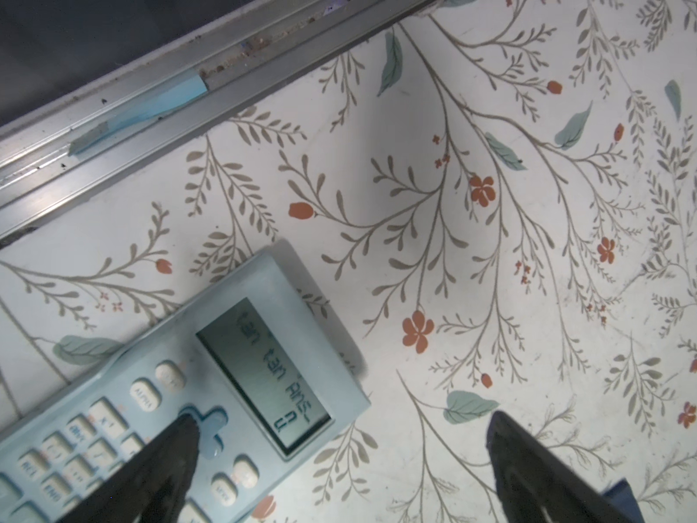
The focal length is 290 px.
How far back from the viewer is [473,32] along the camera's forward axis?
148mm

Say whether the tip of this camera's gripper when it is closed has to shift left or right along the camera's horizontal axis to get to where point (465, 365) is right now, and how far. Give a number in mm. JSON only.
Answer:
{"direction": "right", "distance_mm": 65}

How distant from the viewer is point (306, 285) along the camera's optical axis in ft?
0.44

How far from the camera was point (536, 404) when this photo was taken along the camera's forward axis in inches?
6.68

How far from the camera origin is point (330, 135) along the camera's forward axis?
0.435 ft

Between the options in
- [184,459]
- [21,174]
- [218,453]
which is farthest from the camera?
[21,174]

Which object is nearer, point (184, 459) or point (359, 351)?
point (184, 459)

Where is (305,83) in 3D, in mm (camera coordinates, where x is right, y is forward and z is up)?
(-19, 129, 73)

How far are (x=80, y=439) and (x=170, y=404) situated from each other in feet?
0.10

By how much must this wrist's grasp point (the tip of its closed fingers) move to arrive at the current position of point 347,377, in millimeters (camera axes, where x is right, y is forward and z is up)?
(3, 31, 5)

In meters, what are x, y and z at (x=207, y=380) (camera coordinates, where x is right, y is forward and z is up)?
(-0.054, 0.110, -0.042)

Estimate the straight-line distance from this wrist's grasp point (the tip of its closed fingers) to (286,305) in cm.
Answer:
4.6

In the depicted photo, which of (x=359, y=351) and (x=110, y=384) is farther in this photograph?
(x=359, y=351)

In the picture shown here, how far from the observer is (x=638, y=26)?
175 mm

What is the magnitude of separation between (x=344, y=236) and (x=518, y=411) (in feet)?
0.44

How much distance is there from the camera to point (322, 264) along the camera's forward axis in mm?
135

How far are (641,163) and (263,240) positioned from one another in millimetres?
225

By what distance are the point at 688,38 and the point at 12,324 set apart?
1.223ft

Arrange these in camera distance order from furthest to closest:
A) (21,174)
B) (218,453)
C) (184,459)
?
(21,174)
(218,453)
(184,459)

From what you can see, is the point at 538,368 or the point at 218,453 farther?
the point at 538,368

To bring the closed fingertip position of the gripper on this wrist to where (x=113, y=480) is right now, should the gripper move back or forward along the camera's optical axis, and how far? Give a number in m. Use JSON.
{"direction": "back", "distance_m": 0.028}

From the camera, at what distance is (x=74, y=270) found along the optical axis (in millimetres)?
110

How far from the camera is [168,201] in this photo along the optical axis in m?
0.12

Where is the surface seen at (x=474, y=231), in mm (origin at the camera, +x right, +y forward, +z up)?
(65, 154, 15)

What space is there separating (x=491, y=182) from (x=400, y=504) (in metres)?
0.16

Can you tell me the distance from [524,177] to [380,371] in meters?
0.12

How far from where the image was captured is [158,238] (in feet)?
0.38
